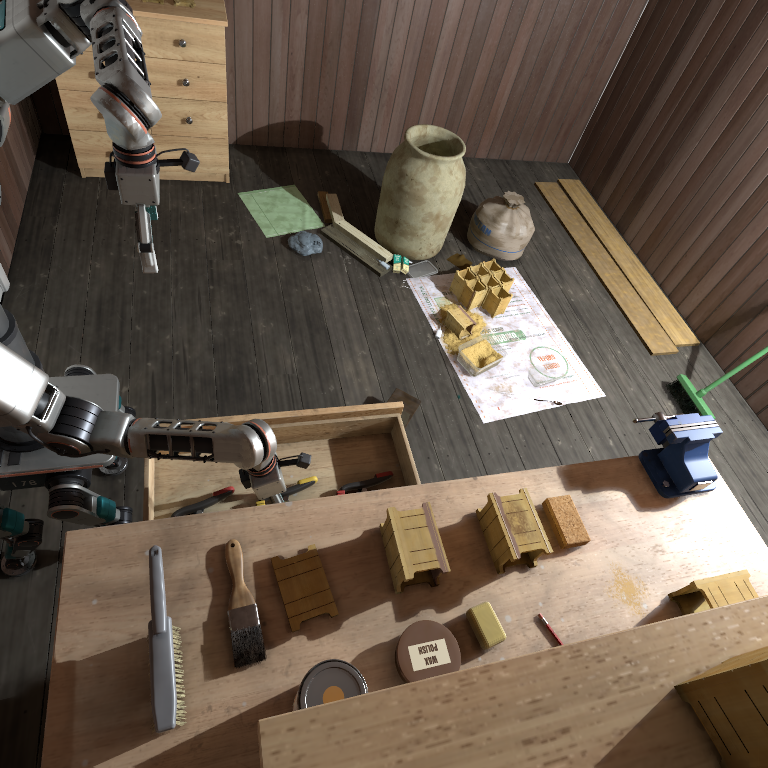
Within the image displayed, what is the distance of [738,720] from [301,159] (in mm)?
3561

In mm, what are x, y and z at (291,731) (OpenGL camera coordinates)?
(-86, -322, -503)

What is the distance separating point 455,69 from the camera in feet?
11.126

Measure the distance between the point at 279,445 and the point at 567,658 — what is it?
3.027ft

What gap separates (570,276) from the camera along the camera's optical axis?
328.5cm

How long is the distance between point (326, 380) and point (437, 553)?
1.506m

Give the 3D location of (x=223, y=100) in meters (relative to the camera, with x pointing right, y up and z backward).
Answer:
(-0.826, 1.459, -2.797)

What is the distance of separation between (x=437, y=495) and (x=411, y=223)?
6.548 ft

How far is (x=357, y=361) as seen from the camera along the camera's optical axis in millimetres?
2548

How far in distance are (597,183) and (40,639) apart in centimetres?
404.5

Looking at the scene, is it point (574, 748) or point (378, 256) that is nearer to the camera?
point (574, 748)

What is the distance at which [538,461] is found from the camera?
2.399 meters

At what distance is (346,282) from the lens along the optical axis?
9.401 feet

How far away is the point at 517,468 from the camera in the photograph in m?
2.354

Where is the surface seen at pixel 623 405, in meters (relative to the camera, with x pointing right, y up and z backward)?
(1.194, -0.107, -2.710)

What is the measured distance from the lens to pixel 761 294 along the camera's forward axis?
2.777m

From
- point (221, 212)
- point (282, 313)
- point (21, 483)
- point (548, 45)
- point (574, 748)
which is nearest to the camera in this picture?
point (574, 748)

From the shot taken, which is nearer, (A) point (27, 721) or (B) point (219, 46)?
(A) point (27, 721)

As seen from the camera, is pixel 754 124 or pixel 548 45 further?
pixel 548 45

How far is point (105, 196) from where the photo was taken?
2.910 metres

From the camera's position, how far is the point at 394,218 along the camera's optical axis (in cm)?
289.5

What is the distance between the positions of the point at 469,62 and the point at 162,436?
3.289m

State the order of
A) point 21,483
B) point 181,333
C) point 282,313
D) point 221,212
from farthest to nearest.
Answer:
point 221,212
point 282,313
point 181,333
point 21,483
